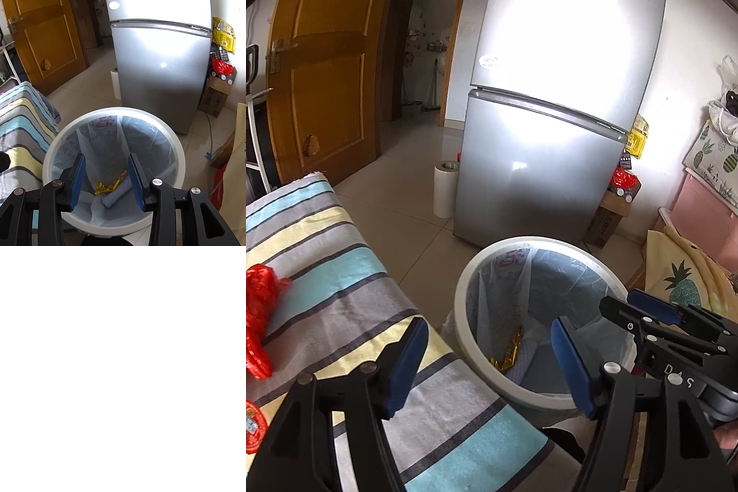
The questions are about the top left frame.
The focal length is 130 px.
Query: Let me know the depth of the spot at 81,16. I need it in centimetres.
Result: 196 cm.
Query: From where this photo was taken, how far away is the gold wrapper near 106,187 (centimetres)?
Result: Roughly 34 cm.
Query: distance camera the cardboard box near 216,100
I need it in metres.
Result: Looks like 0.78 m.
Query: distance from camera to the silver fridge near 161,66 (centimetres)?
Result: 55 cm.
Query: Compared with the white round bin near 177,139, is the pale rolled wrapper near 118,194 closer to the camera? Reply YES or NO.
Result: NO
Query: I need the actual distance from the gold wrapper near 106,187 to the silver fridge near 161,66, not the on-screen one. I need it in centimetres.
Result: approx 53 cm
